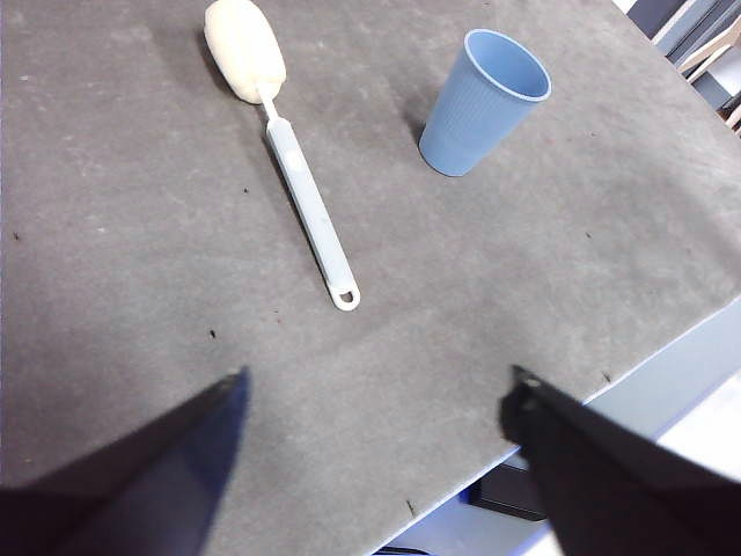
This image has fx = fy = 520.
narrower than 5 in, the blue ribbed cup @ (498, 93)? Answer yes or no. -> Yes
